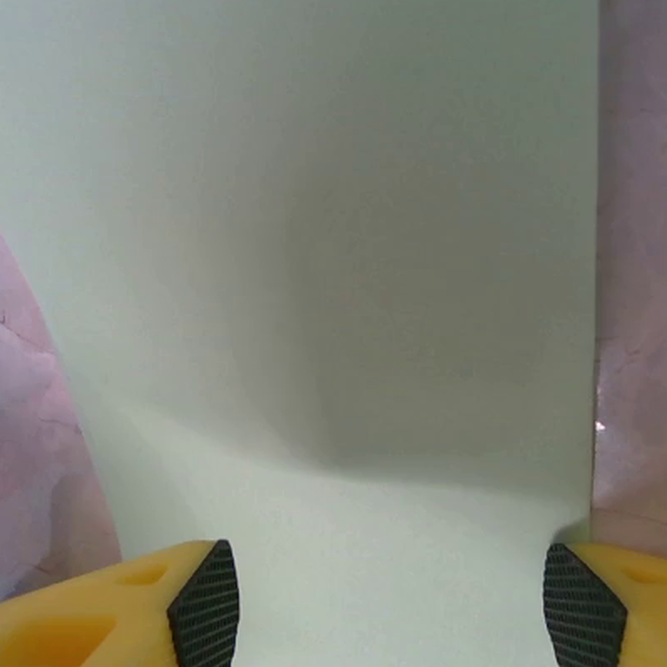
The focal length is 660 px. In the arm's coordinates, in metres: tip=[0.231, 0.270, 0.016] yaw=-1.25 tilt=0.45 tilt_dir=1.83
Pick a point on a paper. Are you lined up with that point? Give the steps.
Paper: at (310, 239)
Going straight down, the gripper lands at: (421, 531)
Gap right in the picture: about -0.016 m
Gap up in the picture: about 0.044 m
Picture right, in the arm's axes = (cos(yaw), sin(yaw)) = (cos(-1.25), sin(-1.25)) = (0.315, -0.949)
Picture up, in the arm's axes = (-sin(yaw), cos(yaw)) = (0.949, 0.315)
Move = gap right * picture right + gap up * picture up = -0.016 * (0.315, -0.949) + 0.044 * (0.949, 0.315) = (0.037, 0.029) m
New position = tip + move = (0.231, 0.270) + (0.037, 0.029) = (0.268, 0.299) m
Length of the move = sqrt(0.037^2 + 0.029^2) = 0.047 m
Lined up (within 0.02 m)? 0.047 >= 0.02, so no
